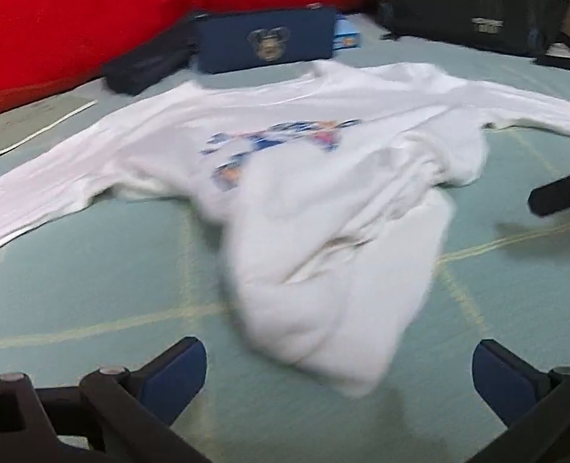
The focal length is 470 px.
* **camera depth of the white long-sleeved shirt seen at (x=339, y=195):** 10.5 in
* **the green bed seen at (x=564, y=289)–the white long-sleeved shirt seen at (x=339, y=195) distance:** 6.2 in
* **the green bed seen at (x=564, y=289) depth (from camera):** 10.2 in
* **farther item, the surface at (x=559, y=114) vs the surface at (x=83, y=27):** the surface at (x=83, y=27)
